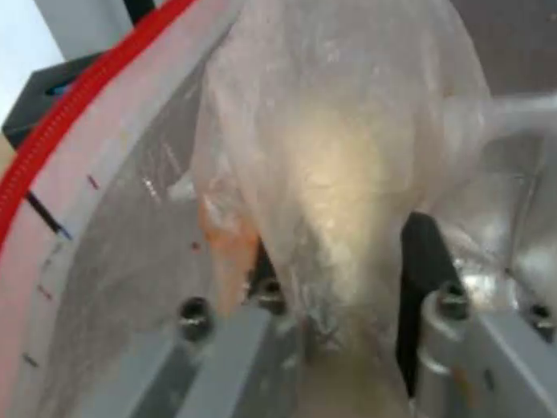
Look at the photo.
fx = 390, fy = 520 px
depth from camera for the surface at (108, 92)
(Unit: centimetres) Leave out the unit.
16.0
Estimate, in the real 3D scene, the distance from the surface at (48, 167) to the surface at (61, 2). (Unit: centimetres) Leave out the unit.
67.0
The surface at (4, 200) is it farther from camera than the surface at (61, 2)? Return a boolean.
False
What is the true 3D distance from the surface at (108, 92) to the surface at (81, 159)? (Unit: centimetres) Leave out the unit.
2.2
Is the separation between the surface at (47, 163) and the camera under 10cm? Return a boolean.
False
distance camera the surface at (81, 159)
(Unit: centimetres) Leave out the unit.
16.2
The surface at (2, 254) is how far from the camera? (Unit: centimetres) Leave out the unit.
15.0
